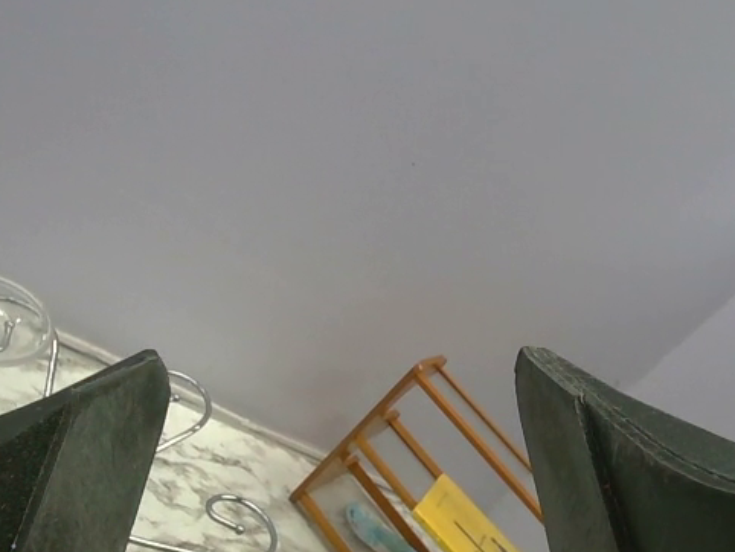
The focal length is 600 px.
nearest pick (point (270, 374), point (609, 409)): Point (609, 409)
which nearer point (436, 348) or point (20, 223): Point (20, 223)
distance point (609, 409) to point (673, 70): 33.5 in
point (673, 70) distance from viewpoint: 31.6 in
